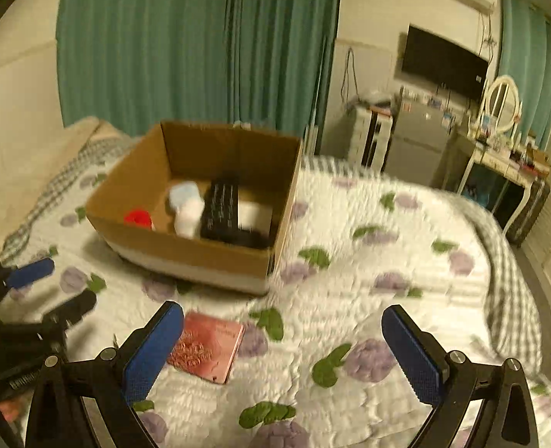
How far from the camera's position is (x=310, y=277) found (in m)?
0.266

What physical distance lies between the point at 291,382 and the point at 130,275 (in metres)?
0.232

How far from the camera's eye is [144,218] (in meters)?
0.240

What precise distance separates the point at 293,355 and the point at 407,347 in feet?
0.522

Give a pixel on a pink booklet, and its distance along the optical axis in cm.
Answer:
(206, 346), 21.1 cm

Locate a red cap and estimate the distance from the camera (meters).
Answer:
(138, 216), 0.241 meters

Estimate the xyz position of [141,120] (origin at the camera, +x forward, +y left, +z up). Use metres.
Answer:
(1.178, 0.808, 0.630)

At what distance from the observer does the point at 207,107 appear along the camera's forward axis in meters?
1.781

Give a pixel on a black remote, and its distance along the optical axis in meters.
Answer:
(220, 209), 0.296 meters

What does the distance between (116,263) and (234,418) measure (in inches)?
9.69

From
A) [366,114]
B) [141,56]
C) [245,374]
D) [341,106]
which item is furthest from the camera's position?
[341,106]

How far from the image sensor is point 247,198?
1.205ft

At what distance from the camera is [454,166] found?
1565 mm

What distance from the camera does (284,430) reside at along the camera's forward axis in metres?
0.133

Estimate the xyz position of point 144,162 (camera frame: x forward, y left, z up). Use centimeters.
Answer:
(30.1, 19.0, 9.1)

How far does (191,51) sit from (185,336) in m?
1.816

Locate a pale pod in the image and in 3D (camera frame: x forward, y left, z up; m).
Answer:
(183, 192), at (0.339, 0.139, 0.049)

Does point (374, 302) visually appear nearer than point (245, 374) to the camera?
No

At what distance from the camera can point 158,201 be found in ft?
1.170

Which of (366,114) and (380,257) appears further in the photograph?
(366,114)

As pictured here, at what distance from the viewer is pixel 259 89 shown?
194.9cm

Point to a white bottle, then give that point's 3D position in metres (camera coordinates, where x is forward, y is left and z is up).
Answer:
(186, 215), at (0.294, 0.116, 0.012)
